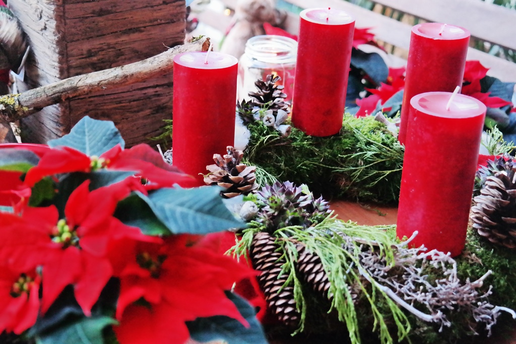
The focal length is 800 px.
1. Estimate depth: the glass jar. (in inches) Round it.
36
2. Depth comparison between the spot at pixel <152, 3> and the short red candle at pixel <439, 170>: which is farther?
spot at pixel <152, 3>
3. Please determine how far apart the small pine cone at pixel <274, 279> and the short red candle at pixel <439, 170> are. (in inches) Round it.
6
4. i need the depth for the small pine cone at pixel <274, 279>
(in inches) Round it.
23
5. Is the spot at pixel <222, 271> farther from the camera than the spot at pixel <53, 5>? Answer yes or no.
No
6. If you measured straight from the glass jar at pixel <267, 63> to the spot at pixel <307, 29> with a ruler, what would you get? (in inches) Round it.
8
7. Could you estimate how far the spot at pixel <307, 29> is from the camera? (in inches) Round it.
28
